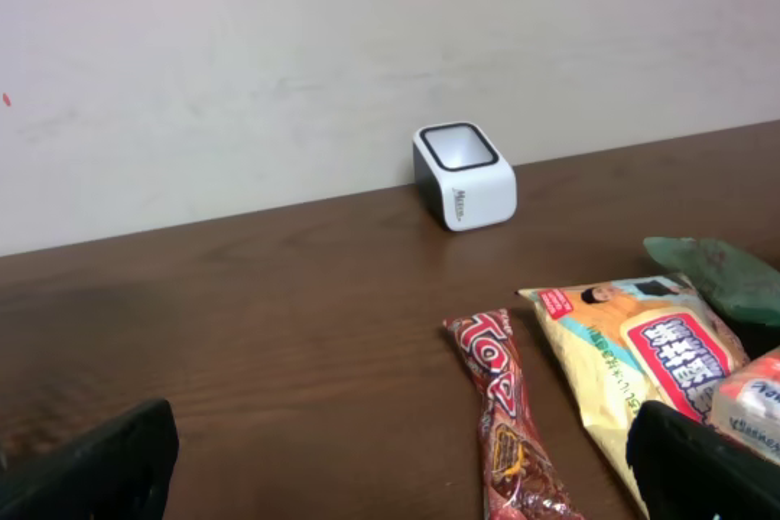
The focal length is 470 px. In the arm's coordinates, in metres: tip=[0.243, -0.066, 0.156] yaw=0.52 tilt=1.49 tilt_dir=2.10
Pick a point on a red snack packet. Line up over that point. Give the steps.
Red snack packet: at (526, 493)
Going straight down, the gripper lands: below the picture
Gap right in the picture ≈ 0.056 m
Gap up in the picture ≈ 0.078 m
Picture right, in the arm's axes = (cos(yaw), sin(yaw)) = (cos(0.52), sin(0.52)) = (0.868, 0.497)
Picture up, in the arm's axes = (-sin(yaw), cos(yaw)) = (-0.497, 0.868)
Move = gap right * picture right + gap up * picture up = 0.056 * (0.868, 0.497) + 0.078 * (-0.497, 0.868) = (0.010, 0.096) m
New position = tip + move = (0.243, -0.066) + (0.010, 0.096) = (0.253, 0.030) m
Length of the move = sqrt(0.010^2 + 0.096^2) = 0.097 m
Lined up to begin with (within 0.02 m)? 0.097 >= 0.02, so no
